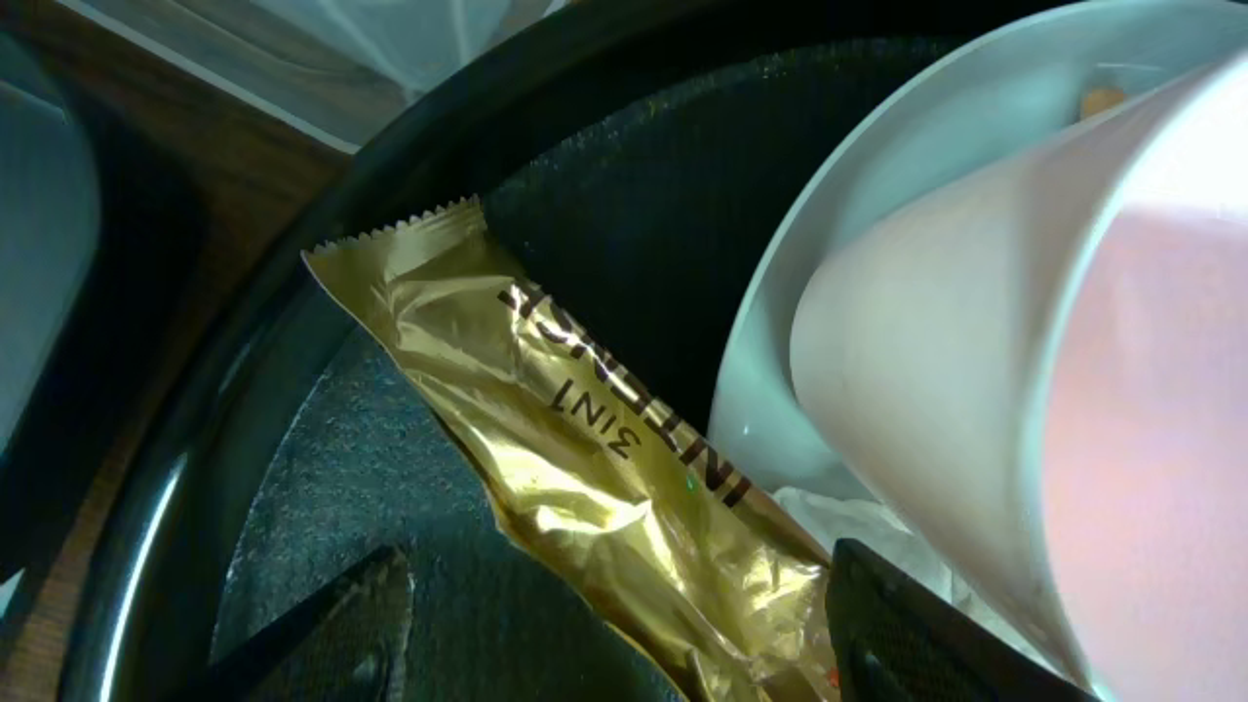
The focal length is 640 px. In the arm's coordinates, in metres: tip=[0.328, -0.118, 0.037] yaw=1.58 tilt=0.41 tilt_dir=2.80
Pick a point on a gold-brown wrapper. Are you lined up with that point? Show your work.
Gold-brown wrapper: pixel (626, 506)
Going straight down, the gripper lands at: (607, 540)
Gap right in the picture ≈ 0.003 m
Gap up in the picture ≈ 0.006 m
Picture right, in the arm's axes = (cos(yaw), sin(yaw)) = (cos(1.58), sin(1.58)) = (-0.009, 1.000)
Picture up, in the arm's axes = (-sin(yaw), cos(yaw)) = (-1.000, -0.009)
Move = gap right · picture right + gap up · picture up = 0.003 · (-0.009, 1.000) + 0.006 · (-1.000, -0.009) = (-0.006, 0.003) m
Target = tip + move = (0.328, -0.118) + (-0.006, 0.003) = (0.322, -0.115) m
Distance to move = √((-0.006)² + 0.003²) = 0.007 m
Lined up (within 0.02 m)? 0.007 < 0.02, so yes
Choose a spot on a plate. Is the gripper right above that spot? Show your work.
Plate: pixel (989, 100)
Going straight down, the gripper lands at: (607, 540)
Gap right in the picture ≈ 0.084 m
Gap up in the picture ≈ 0.085 m
Picture right, in the arm's axes = (cos(yaw), sin(yaw)) = (cos(1.58), sin(1.58)) = (-0.009, 1.000)
Picture up, in the arm's axes = (-sin(yaw), cos(yaw)) = (-1.000, -0.009)
Move = gap right · picture right + gap up · picture up = 0.084 · (-0.009, 1.000) + 0.085 · (-1.000, -0.009) = (-0.086, 0.083) m
Target = tip + move = (0.328, -0.118) + (-0.086, 0.083) = (0.242, -0.035) m
Distance to move = √((-0.086)² + 0.083²) = 0.120 m
Lined up (within 0.02 m)? 0.120 ≥ 0.02, so no
